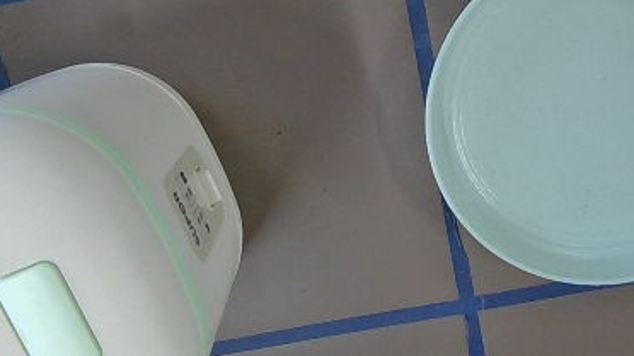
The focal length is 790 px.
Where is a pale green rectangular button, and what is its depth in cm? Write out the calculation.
Pixel: (38, 302)
Edge pixels: (19, 336), (79, 304)
Apparent span = sqrt((79 - 19)^2 + (336 - 304)^2) = 68 px
Actual span ≈ 2.6 cm
Depth = focal length * actual span / apparent span = 790 * 2.6 / 68 = 30.2 cm
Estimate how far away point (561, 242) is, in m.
0.464
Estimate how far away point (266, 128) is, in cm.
46.2
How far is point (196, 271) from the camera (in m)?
0.337
